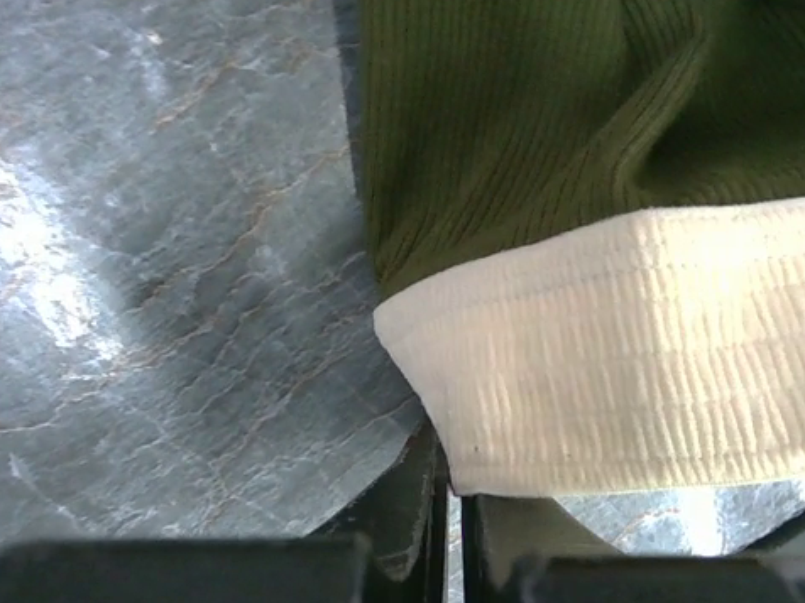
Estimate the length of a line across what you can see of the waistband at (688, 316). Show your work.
Actual size: about 3.5 cm
Endpoints: (680, 210), (703, 486)
Apparent size = sqrt((703 - 680)^2 + (486 - 210)^2) = 277 px
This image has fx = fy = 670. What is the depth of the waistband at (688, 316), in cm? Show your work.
Distance = focal length * actual size / apparent size = 670 * 3.5 / 277 = 8.5 cm
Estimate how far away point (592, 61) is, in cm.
11.6
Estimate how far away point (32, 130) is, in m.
0.107
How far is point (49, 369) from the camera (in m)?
0.118
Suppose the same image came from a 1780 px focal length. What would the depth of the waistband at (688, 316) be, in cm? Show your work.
Distance = focal length * actual size / apparent size = 1780 * 3.5 / 277 = 22.5 cm
